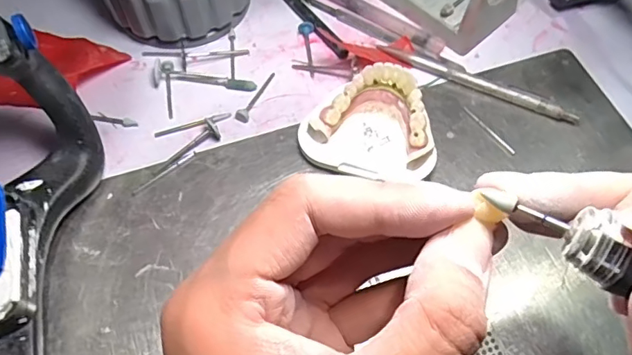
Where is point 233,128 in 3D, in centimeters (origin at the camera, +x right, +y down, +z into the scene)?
(-5.3, -3.1, 31.4)

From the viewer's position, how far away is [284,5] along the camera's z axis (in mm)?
366

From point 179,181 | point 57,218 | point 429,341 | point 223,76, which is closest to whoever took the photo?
point 429,341

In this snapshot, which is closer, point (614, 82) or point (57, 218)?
point (57, 218)

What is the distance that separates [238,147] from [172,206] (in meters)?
0.055

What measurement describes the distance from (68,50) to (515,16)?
1.049 feet

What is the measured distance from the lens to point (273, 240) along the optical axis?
0.125m

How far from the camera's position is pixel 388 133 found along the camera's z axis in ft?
0.983

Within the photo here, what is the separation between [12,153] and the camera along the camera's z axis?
12.04 inches

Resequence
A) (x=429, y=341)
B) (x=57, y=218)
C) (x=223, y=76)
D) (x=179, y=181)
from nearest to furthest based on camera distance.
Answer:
(x=429, y=341)
(x=57, y=218)
(x=179, y=181)
(x=223, y=76)

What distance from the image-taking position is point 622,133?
31.6 cm

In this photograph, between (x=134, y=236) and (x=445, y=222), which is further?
(x=134, y=236)

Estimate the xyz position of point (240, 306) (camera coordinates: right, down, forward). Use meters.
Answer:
(-0.018, 0.032, 0.121)

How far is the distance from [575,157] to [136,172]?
10.72 inches

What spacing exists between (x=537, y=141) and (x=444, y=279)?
0.744ft

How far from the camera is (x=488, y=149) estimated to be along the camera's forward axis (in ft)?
1.021

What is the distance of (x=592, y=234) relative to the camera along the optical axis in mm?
117

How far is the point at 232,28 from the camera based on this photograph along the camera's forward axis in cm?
35.3

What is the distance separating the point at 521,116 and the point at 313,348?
250 millimetres

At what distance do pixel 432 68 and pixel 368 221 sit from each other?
0.233 metres

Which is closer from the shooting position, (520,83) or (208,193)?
(208,193)

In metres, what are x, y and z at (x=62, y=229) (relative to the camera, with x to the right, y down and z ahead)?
(-0.144, 0.029, 0.280)

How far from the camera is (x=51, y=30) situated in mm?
348
